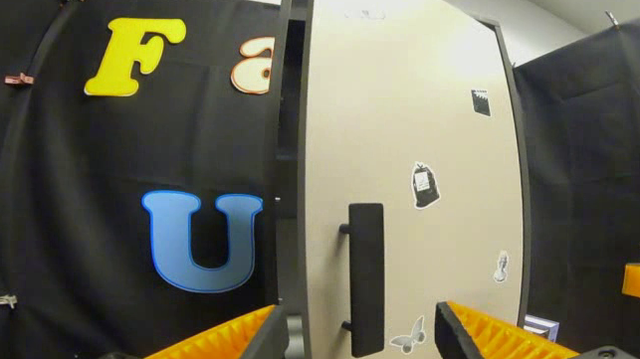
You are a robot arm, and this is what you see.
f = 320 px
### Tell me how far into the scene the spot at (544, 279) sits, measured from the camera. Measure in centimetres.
The spot at (544, 279) sits about 110.5 cm away.

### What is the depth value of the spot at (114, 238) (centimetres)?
Roughly 69.6 cm from the viewpoint.

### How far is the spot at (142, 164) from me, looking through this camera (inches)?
Roughly 29.5 in.

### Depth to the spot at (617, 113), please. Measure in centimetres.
About 85.0 cm from the camera.

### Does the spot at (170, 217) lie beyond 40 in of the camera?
No.

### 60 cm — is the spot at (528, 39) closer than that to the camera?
No.

